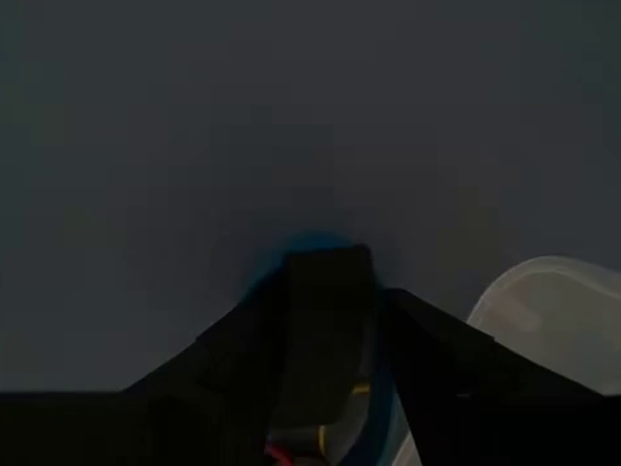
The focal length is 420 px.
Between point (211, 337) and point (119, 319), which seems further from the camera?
point (119, 319)

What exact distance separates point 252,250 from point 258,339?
0.153 feet

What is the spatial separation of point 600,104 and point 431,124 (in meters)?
0.056

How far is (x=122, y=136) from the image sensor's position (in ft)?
0.351

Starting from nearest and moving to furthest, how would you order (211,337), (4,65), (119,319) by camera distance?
1. (211,337)
2. (4,65)
3. (119,319)

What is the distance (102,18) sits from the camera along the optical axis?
9.9 cm

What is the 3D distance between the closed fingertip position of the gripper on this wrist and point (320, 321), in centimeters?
1.0

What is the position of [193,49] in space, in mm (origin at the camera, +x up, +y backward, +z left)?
(46, -105, 30)

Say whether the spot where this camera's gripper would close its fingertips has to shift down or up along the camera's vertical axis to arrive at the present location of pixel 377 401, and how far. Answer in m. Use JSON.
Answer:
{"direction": "down", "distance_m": 0.032}

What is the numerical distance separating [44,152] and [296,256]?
7.2cm

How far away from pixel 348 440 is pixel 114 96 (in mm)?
120

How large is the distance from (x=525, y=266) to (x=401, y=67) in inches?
3.04

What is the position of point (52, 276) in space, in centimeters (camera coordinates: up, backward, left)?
(-1.2, -11.2, 7.1)

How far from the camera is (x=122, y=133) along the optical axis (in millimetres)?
107

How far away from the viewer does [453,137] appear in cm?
12.5

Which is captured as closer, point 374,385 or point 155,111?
point 155,111

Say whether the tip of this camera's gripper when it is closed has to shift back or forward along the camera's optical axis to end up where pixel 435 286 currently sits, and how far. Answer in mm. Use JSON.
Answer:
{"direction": "forward", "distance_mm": 27}

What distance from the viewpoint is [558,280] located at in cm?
14.5

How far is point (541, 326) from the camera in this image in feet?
0.489

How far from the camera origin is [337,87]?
0.115 metres

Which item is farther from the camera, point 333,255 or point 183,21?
point 333,255

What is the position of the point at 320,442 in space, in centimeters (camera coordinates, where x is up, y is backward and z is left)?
(-6.5, -12.9, -0.3)

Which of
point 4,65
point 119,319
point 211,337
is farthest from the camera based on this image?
point 119,319

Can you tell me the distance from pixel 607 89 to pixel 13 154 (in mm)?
170

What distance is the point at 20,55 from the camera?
0.098m

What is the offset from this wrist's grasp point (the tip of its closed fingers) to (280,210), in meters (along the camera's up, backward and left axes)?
(0.027, -0.011, 0.015)

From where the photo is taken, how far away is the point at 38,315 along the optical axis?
114 millimetres
